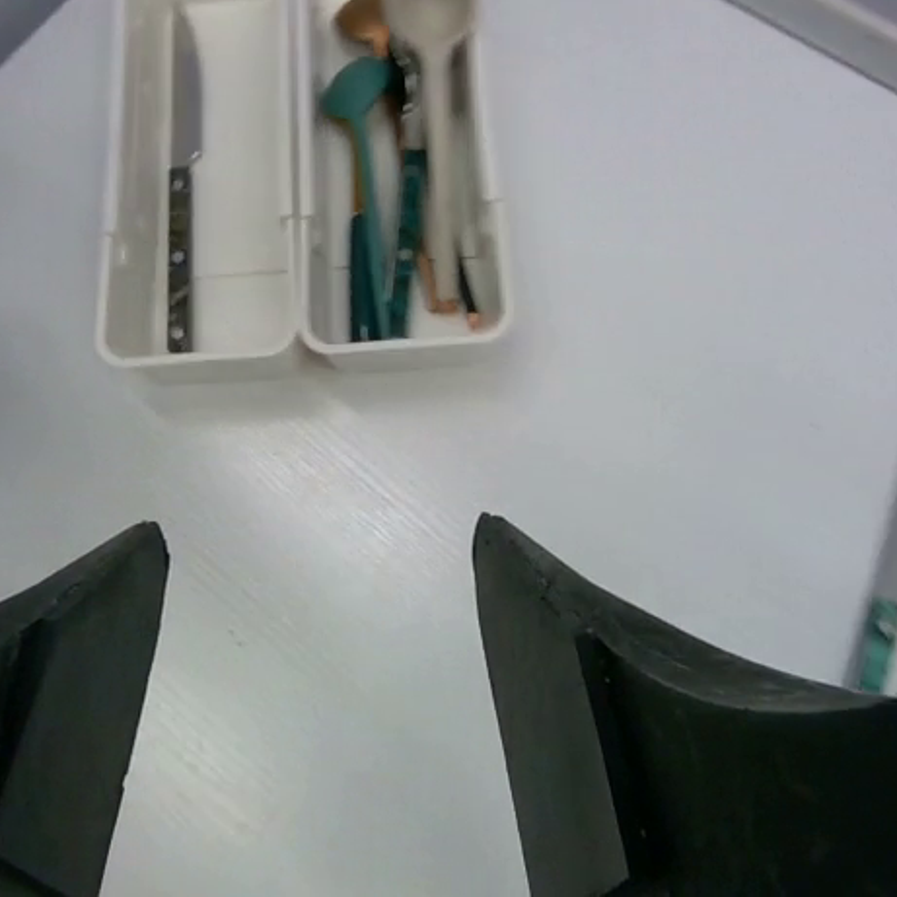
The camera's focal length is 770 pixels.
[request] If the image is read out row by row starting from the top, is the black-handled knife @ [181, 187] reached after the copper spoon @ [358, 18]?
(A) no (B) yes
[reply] B
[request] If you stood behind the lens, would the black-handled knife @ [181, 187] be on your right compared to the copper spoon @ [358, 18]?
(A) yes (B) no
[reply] B
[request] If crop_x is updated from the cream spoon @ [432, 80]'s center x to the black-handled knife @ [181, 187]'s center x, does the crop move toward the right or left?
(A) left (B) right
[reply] A
